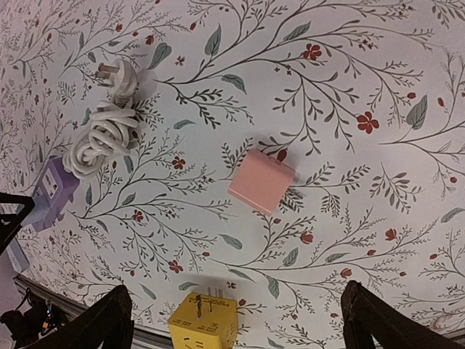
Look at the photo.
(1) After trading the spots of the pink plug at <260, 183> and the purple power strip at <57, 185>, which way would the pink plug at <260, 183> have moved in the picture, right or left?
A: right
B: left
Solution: B
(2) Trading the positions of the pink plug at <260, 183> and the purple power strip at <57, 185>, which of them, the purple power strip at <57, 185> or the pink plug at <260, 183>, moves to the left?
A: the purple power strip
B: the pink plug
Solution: B
